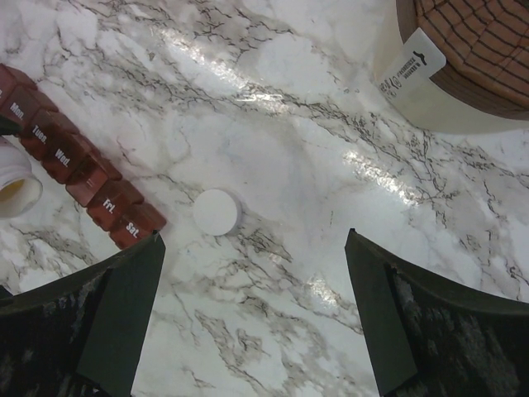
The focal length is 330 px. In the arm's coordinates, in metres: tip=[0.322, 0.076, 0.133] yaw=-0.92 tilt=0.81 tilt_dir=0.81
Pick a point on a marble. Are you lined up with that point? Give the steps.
Marble: at (249, 98)
Spot straight below the gripper: (283, 213)
Error right in the picture ≈ -0.027 m
Error up in the picture ≈ 0.093 m
Picture right, in the arm's axes = (cos(yaw), sin(yaw)) = (cos(-0.92), sin(-0.92)) = (0.606, -0.796)
Picture up, in the arm's axes = (-sin(yaw), cos(yaw)) = (0.796, 0.606)
Move = error right × picture right + error up × picture up = -0.027 × (0.606, -0.796) + 0.093 × (0.796, 0.606) = (0.058, 0.078) m
New position = tip + move = (0.322, 0.076) + (0.058, 0.078) = (0.380, 0.154) m
Length of the move = √(0.058² + 0.078²) = 0.097 m
Lined up (within 0.02 m)? 0.097 ≥ 0.02, so no
